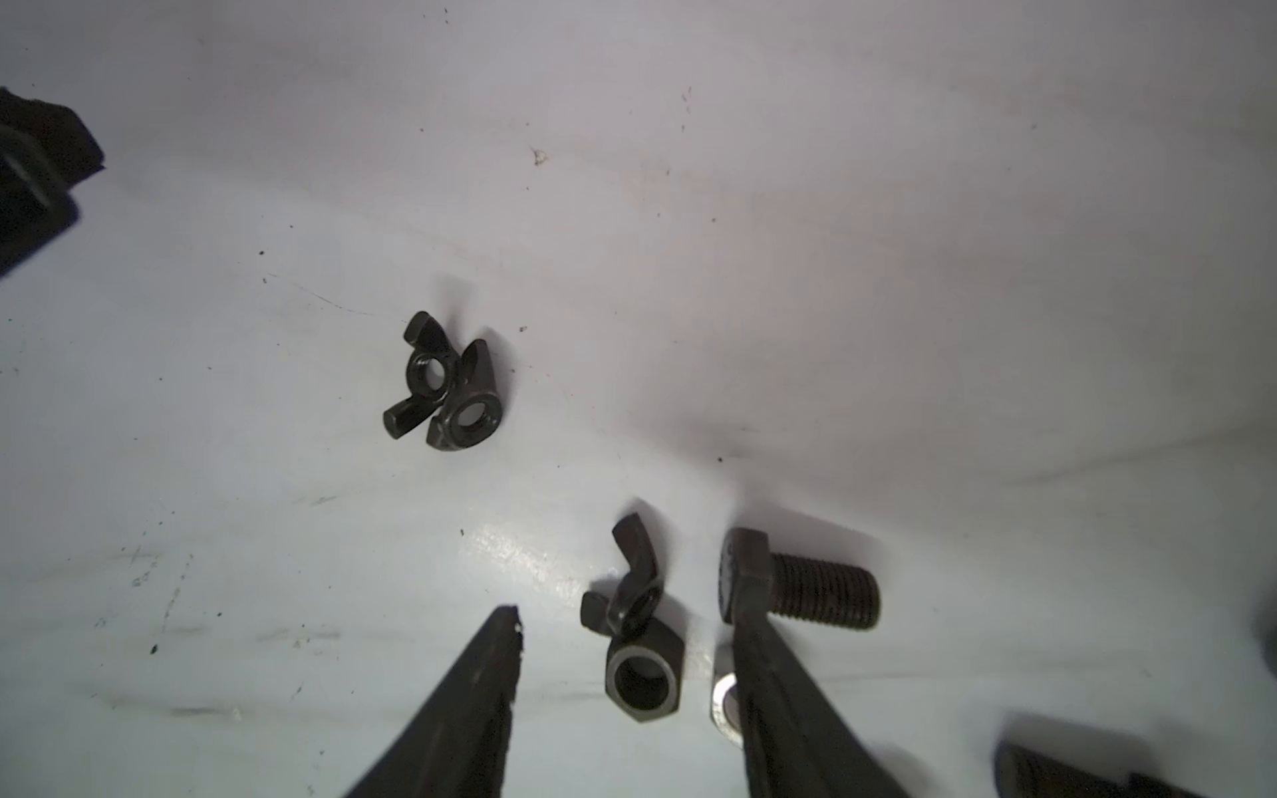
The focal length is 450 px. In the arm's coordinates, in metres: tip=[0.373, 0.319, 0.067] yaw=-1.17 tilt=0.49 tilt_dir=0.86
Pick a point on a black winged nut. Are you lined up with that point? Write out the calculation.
Black winged nut: pixel (636, 567)
Going straight down, the gripper lands at: (662, 554)
Offset right in the picture ≈ -0.007 m
Offset up in the picture ≈ -0.002 m
Picture right, in the arm's axes = (cos(yaw), sin(yaw)) = (cos(-1.17), sin(-1.17)) = (0.390, -0.921)
Picture up, in the arm's axes = (-sin(yaw), cos(yaw)) = (0.921, 0.390)
Move = offset right × picture right + offset up × picture up = -0.007 × (0.390, -0.921) + (-0.002) × (0.921, 0.390) = (-0.005, 0.006) m
Goal = tip + move = (0.373, 0.319) + (-0.005, 0.006) = (0.368, 0.325) m
Length of the move = √((-0.005)² + 0.006²) = 0.008 m
Lined up (within 0.02 m)? 0.008 < 0.02, so yes
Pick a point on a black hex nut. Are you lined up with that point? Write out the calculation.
Black hex nut: pixel (645, 680)
Going straight down, the gripper lands at: (662, 554)
Offset right in the picture ≈ -0.006 m
Offset up in the picture ≈ -0.040 m
Picture right, in the arm's axes = (cos(yaw), sin(yaw)) = (cos(-1.17), sin(-1.17)) = (0.390, -0.921)
Picture up, in the arm's axes = (-sin(yaw), cos(yaw)) = (0.921, 0.390)
Move = offset right × picture right + offset up × picture up = -0.006 × (0.390, -0.921) + (-0.040) × (0.921, 0.390) = (-0.039, -0.010) m
Goal = tip + move = (0.373, 0.319) + (-0.039, -0.010) = (0.334, 0.309) m
Length of the move = √((-0.039)² + (-0.010)²) = 0.040 m
Lined up (within 0.02 m)? 0.040 ≥ 0.02, so no
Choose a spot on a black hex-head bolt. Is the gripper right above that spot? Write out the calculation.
Black hex-head bolt: pixel (801, 586)
Going straight down, the gripper lands at: (662, 554)
Offset right in the picture ≈ 0.040 m
Offset up in the picture ≈ -0.001 m
Picture right, in the arm's axes = (cos(yaw), sin(yaw)) = (cos(-1.17), sin(-1.17)) = (0.390, -0.921)
Picture up, in the arm's axes = (-sin(yaw), cos(yaw)) = (0.921, 0.390)
Move = offset right × picture right + offset up × picture up = 0.040 × (0.390, -0.921) + (-0.001) × (0.921, 0.390) = (0.015, -0.037) m
Goal = tip + move = (0.373, 0.319) + (0.015, -0.037) = (0.388, 0.282) m
Length of the move = √(0.015² + (-0.037)²) = 0.040 m
Lined up (within 0.02 m)? 0.040 ≥ 0.02, so no
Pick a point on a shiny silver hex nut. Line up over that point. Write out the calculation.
Shiny silver hex nut: pixel (723, 696)
Going straight down, the gripper lands at: (662, 554)
Offset right in the picture ≈ 0.019 m
Offset up in the picture ≈ -0.038 m
Picture right, in the arm's axes = (cos(yaw), sin(yaw)) = (cos(-1.17), sin(-1.17)) = (0.390, -0.921)
Picture up, in the arm's axes = (-sin(yaw), cos(yaw)) = (0.921, 0.390)
Move = offset right × picture right + offset up × picture up = 0.019 × (0.390, -0.921) + (-0.038) × (0.921, 0.390) = (-0.028, -0.032) m
Goal = tip + move = (0.373, 0.319) + (-0.028, -0.032) = (0.345, 0.287) m
Length of the move = √((-0.028)² + (-0.032)²) = 0.043 m
Lined up before moving (within 0.02 m)? 0.043 ≥ 0.02, so no
